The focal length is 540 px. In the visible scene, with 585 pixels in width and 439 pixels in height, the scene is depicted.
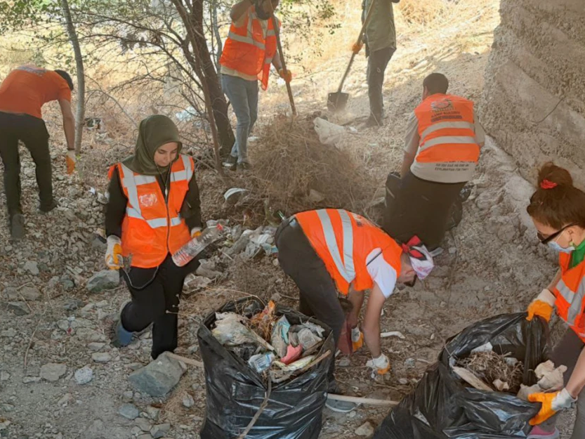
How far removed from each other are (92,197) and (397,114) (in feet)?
9.92

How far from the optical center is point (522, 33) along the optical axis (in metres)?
3.54

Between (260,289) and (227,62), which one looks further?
(227,62)

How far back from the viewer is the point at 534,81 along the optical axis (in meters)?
3.37

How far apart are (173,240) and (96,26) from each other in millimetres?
2836

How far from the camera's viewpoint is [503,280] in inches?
123

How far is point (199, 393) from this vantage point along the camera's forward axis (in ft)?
8.68

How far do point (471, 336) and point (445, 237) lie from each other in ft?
5.39

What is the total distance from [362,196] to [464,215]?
2.63ft

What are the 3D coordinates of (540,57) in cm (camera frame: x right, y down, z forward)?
(155, -101, 330)

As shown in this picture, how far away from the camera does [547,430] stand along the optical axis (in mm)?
2052

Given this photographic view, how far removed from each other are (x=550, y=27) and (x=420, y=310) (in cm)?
188

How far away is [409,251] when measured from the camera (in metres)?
2.30

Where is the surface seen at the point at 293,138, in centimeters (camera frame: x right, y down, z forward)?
(1, -61, 411)

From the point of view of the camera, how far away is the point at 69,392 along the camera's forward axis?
2.65 metres

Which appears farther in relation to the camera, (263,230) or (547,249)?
(263,230)

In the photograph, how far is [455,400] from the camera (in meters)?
1.86

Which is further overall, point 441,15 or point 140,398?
point 441,15

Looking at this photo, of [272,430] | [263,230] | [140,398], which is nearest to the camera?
[272,430]

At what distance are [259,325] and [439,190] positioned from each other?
1594 millimetres

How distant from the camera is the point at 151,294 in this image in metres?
2.65

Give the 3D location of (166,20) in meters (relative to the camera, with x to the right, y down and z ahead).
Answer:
(-0.96, -1.53, 4.25)

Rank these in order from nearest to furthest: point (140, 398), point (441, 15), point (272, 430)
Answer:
point (272, 430) < point (140, 398) < point (441, 15)
